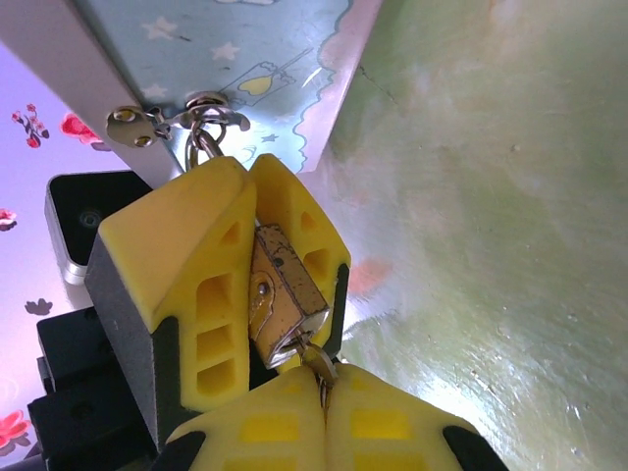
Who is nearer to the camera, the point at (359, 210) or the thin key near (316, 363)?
the thin key near (316, 363)
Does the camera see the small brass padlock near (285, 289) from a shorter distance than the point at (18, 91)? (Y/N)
Y
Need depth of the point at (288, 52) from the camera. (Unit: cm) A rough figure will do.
10 cm
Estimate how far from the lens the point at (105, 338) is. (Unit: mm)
126 mm
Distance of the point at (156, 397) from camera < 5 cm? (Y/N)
N
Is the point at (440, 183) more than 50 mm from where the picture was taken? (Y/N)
Y
